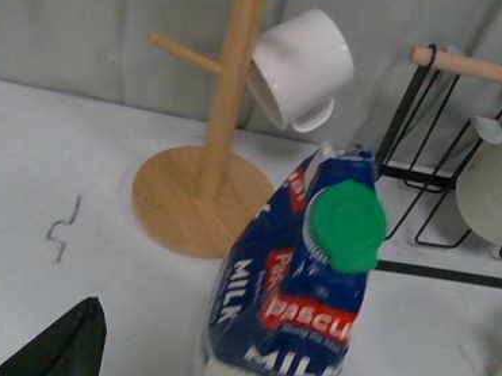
Input: Tell me how far the end effector's fingertips are from the milk. I need it in cm.
Output: 12.6
